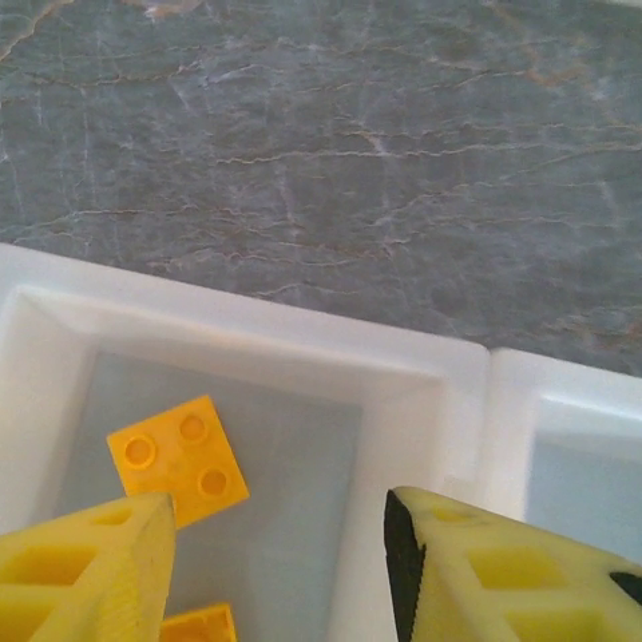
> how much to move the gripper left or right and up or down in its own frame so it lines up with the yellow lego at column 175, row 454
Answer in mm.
27mm left, 25mm down.
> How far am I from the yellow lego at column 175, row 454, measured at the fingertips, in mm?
59mm.
